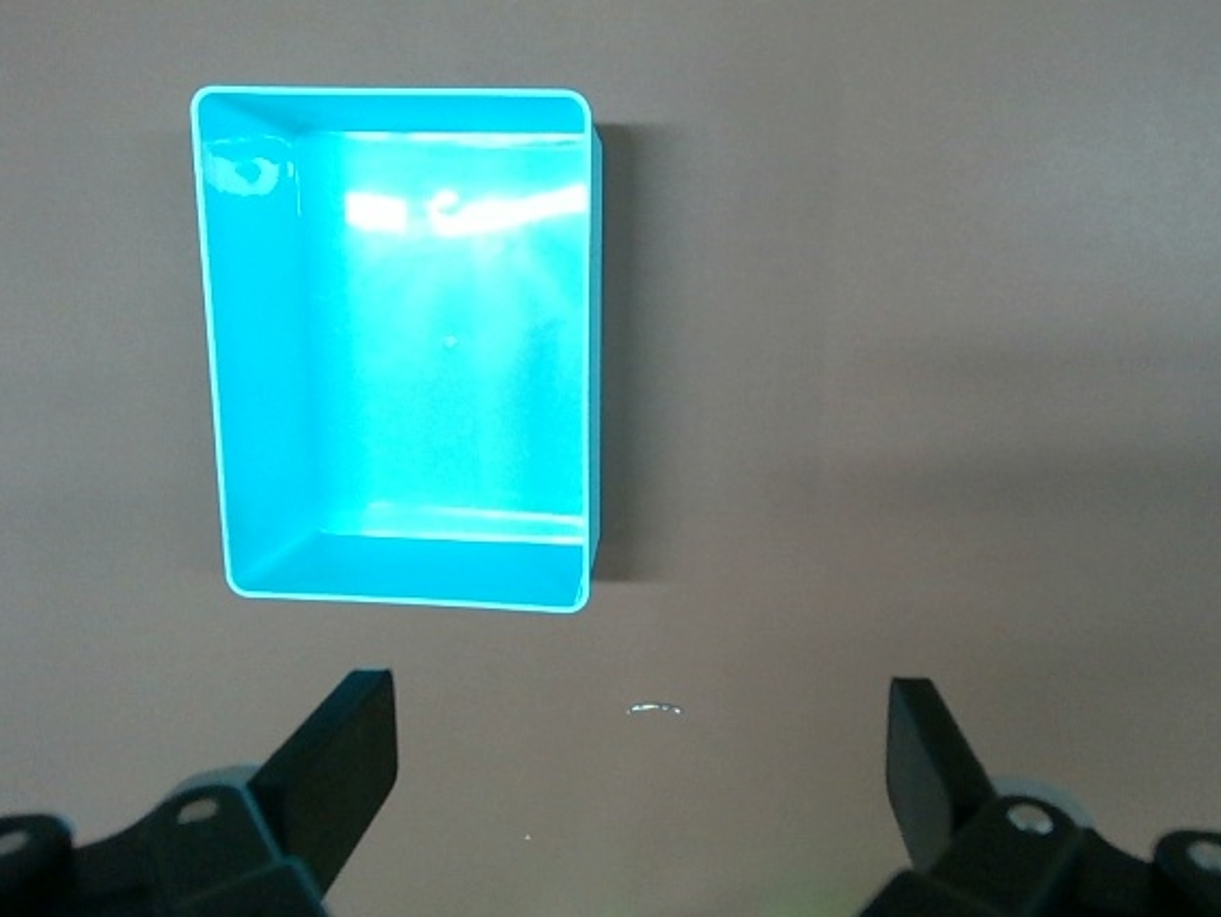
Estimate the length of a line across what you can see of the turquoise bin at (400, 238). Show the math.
True size ~ 24.5 cm
Edge pixels: (210, 347), (599, 350)
Size in pixels = sqrt((599 - 210)**2 + (350 - 347)**2) = 389 px
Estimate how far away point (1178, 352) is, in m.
0.588
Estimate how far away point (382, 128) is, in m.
0.571
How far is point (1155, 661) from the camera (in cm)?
62.9
